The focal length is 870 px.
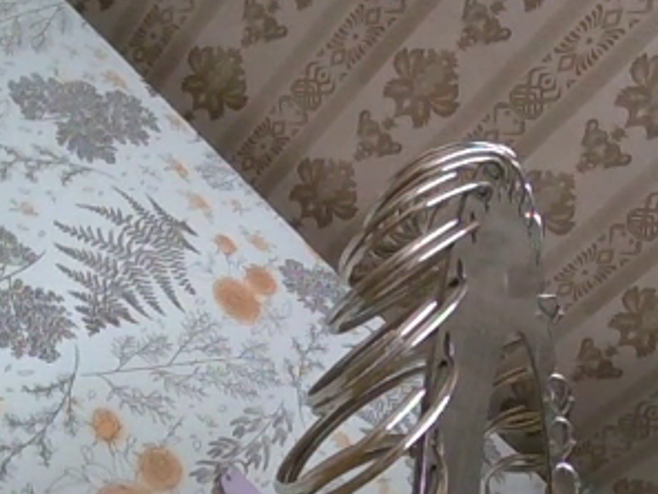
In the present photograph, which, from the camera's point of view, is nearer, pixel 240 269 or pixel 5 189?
pixel 5 189

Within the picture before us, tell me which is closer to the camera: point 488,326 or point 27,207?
point 488,326

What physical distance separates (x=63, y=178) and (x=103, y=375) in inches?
6.50

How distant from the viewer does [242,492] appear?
1.701ft

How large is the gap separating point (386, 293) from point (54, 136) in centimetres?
57.1

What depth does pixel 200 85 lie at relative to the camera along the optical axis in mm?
818

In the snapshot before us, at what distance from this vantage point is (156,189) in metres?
0.68

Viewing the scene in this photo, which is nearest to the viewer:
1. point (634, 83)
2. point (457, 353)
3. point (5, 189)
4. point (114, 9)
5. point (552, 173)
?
point (457, 353)

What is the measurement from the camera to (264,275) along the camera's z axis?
692 millimetres

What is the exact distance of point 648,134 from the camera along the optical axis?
0.69 m

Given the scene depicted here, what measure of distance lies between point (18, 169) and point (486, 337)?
528 mm

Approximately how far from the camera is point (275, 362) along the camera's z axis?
62.7cm

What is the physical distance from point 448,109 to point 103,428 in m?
0.40

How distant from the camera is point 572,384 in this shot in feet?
2.55

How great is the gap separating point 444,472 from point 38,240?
50.4 cm

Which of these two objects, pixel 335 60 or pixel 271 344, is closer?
pixel 271 344

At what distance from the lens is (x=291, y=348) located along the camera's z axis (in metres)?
0.65

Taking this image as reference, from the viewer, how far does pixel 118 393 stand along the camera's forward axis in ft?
1.69

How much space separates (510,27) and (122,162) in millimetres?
324

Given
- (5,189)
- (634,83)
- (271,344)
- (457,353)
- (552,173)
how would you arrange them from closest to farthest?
(457,353), (5,189), (271,344), (634,83), (552,173)

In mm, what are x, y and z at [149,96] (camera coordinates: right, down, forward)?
(-152, -127, 759)

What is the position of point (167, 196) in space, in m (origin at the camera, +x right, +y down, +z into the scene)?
(-0.124, -0.038, 0.680)

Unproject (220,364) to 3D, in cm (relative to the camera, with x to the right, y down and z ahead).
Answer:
(-7.3, 8.0, 58.8)
